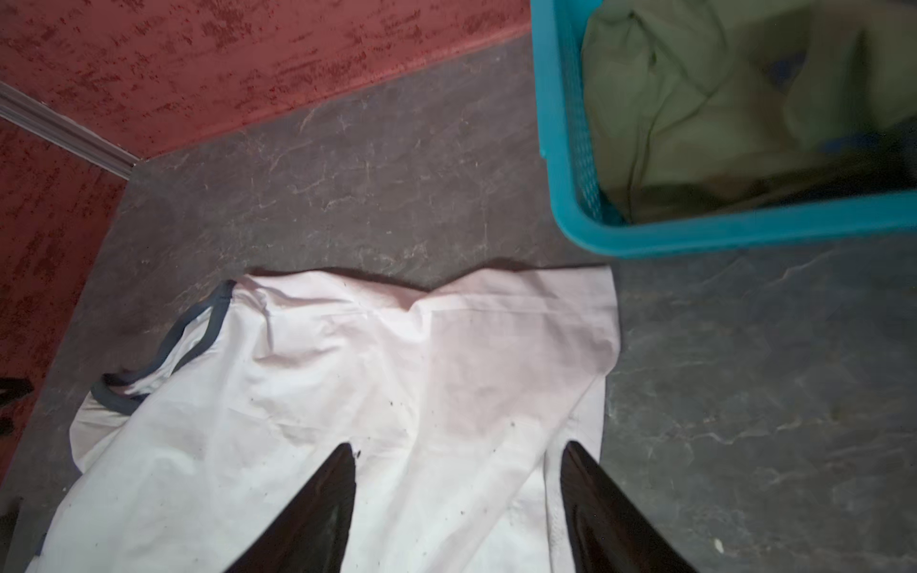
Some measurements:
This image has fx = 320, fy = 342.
Is the teal basket @ (590, 221) to the right of the gripper?
Yes.

Would you say the teal basket @ (590, 221) is closer to the viewer than the white cloth @ (456, 380), or farther from the viewer?
closer

vertically in the picture, does the teal basket @ (590, 221) go down or up to reach the white cloth @ (456, 380)?
down

